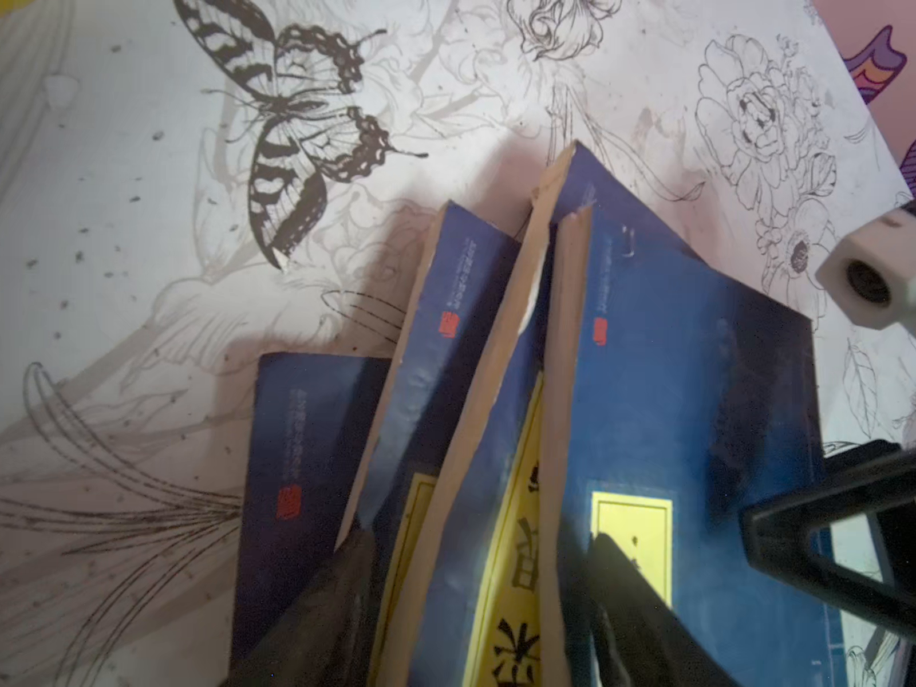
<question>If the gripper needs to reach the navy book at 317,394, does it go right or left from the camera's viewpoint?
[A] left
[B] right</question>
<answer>A</answer>
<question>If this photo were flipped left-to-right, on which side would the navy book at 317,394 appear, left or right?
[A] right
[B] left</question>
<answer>A</answer>
